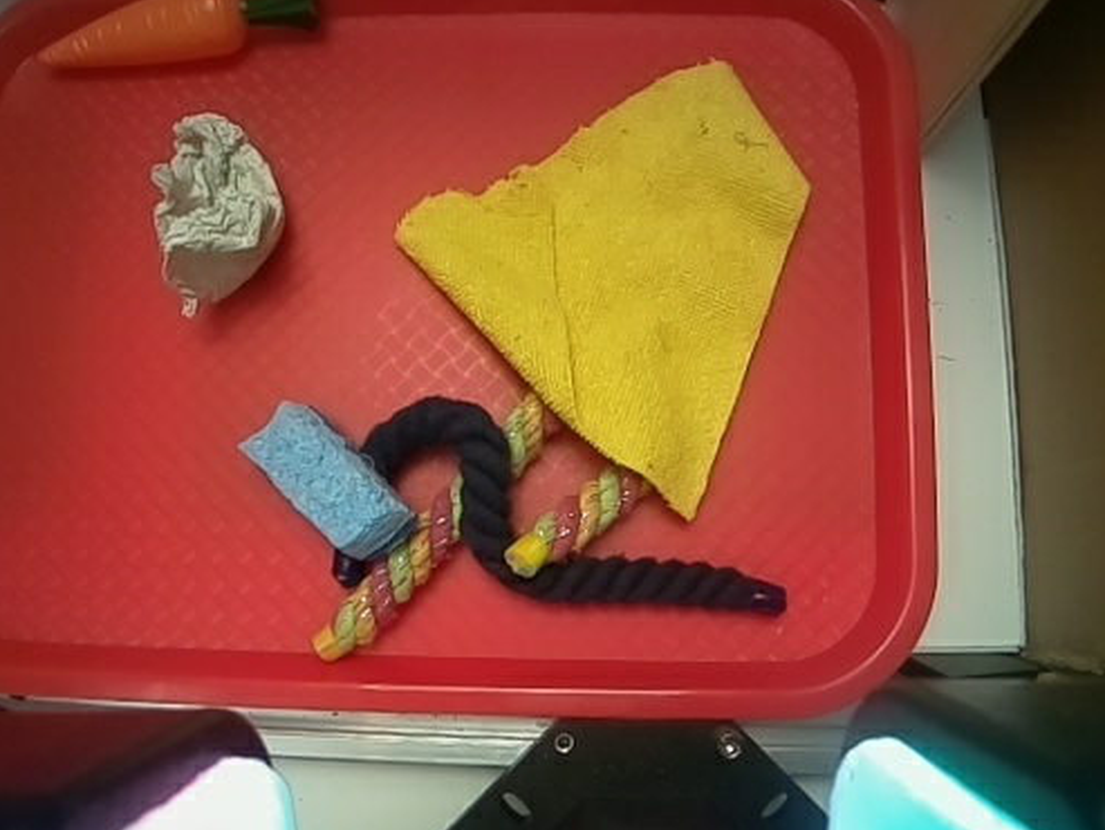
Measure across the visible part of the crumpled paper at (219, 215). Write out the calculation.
Physical size: about 6.8 cm
Edges: (202, 116), (232, 290)
Size in the image = sqrt((232 - 202)^2 + (290 - 116)^2) = 177 px
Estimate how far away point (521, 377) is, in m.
0.288
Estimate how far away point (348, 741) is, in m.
0.284
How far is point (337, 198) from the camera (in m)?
0.299
